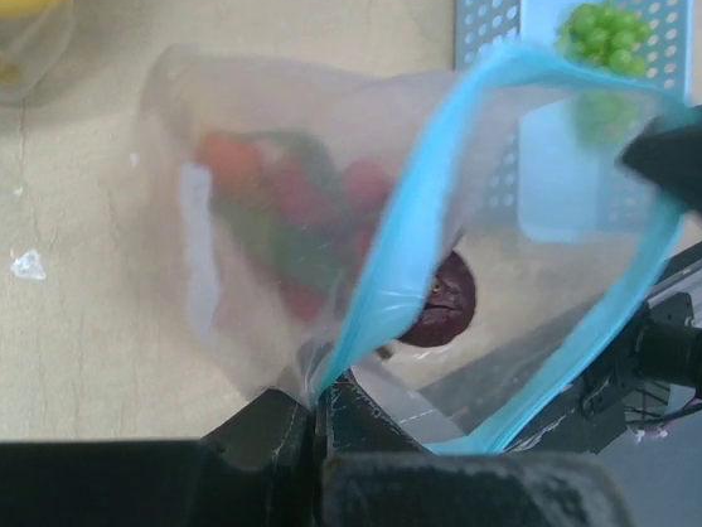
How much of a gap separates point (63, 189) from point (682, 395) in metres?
0.659

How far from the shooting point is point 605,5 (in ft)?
1.503

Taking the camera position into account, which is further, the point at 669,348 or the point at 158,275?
the point at 669,348

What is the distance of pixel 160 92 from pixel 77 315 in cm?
14.5

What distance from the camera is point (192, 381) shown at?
31.9cm

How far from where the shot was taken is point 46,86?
0.899 ft

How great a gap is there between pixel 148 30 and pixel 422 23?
21.4 centimetres

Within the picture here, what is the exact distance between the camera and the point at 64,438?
0.931ft

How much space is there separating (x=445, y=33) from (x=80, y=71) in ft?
0.919

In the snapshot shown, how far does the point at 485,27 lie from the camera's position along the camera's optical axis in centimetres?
38.1

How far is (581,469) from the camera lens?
0.032 metres

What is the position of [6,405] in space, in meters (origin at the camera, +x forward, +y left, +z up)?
(0.270, 0.193, -0.080)

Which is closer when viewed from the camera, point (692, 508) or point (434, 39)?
point (434, 39)

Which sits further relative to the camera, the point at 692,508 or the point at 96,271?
the point at 692,508

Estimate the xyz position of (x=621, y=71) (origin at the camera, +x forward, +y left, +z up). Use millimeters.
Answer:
(448, -248, 176)

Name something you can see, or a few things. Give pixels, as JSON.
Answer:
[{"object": "clear plastic zip-top bag", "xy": [204, 290]}]

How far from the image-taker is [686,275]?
59.8 cm

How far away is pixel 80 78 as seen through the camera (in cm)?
28.2
